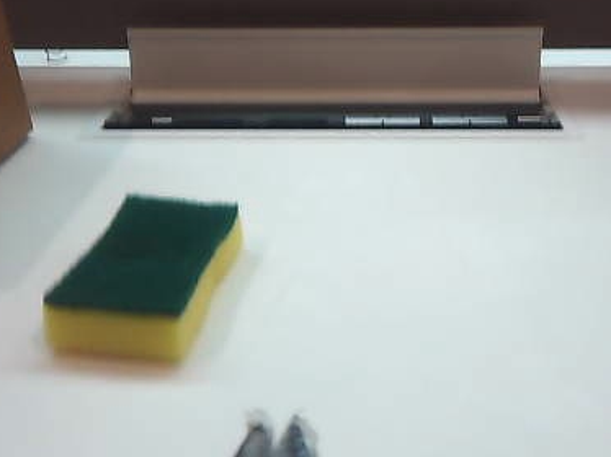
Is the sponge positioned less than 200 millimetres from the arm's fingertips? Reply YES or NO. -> NO
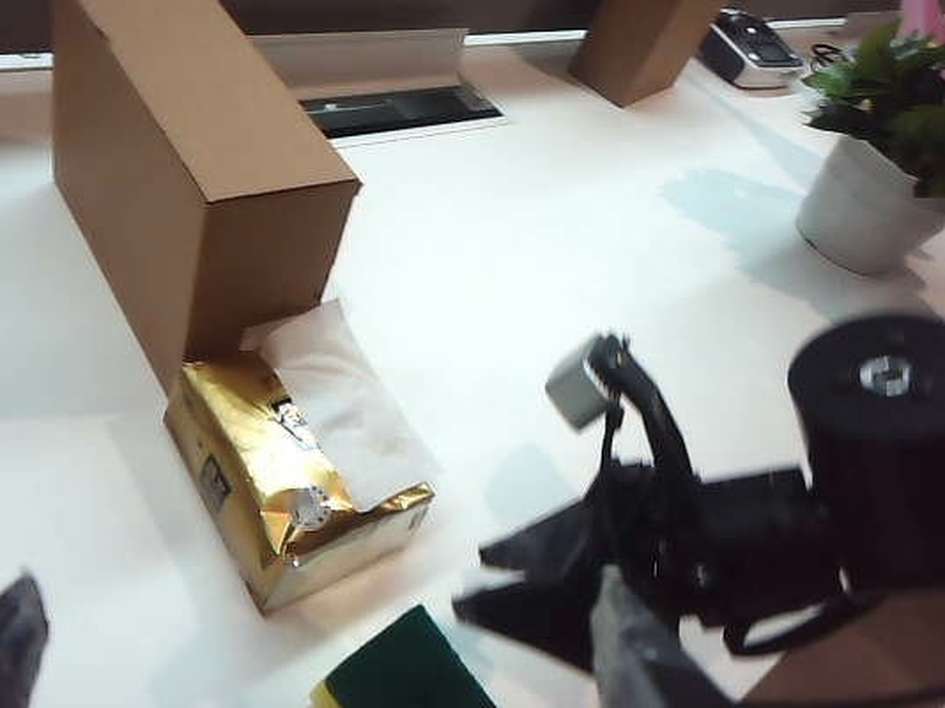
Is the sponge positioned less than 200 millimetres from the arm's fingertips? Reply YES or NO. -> NO
